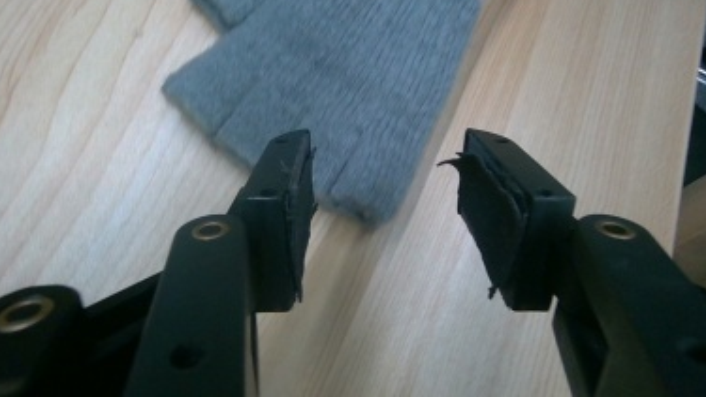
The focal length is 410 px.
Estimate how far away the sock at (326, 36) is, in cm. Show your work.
Real span ≈ 8.5 cm
Opposite edges: (252, 5), (449, 89)
Apparent span = √((449 − 252)² + (89 − 5)²) = 214 px
Distance = focal length × real span ÷ apparent span = 410 × 8.5 ÷ 214 = 16.3 cm
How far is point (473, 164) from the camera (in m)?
0.100
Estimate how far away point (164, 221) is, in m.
0.141
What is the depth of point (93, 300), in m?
0.129
